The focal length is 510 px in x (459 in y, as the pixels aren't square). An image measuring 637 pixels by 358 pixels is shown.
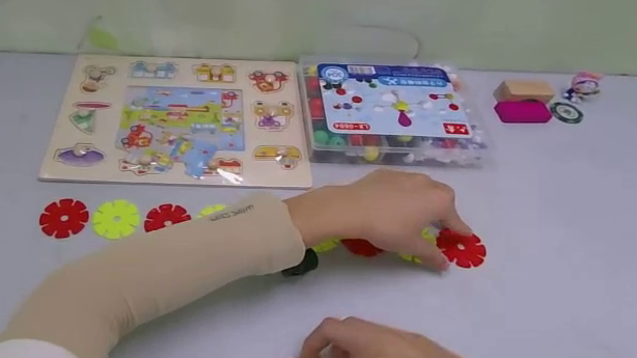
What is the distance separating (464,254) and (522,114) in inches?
9.88

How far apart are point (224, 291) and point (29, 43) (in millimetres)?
448

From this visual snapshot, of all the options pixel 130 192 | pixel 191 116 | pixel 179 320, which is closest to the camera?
pixel 179 320

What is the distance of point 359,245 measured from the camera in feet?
1.78

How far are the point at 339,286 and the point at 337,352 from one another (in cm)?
7.4

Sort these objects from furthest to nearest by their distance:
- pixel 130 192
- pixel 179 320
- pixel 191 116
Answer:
pixel 191 116 → pixel 130 192 → pixel 179 320

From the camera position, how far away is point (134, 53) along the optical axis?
25.26 inches

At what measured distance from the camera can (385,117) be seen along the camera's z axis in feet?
2.00

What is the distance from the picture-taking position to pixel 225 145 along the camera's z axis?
58.4cm

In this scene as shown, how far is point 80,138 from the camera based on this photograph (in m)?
0.55

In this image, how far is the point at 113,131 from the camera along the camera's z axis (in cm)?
55.9

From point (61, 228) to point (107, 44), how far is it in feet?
0.96

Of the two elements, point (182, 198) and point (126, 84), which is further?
point (126, 84)

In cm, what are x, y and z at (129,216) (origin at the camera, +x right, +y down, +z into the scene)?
(-19.4, 4.5, 50.9)

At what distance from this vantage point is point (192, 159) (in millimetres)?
560

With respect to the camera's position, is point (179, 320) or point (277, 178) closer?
point (179, 320)

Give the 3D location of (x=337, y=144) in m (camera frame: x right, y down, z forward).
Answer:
(0.020, -0.044, 0.587)

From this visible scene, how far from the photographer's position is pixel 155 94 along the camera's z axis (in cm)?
60.6

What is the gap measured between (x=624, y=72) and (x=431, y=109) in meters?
0.35

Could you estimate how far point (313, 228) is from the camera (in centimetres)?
42.4

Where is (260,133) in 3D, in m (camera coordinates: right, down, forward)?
(-0.069, -0.059, 0.602)

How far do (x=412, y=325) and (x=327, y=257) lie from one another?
0.10m
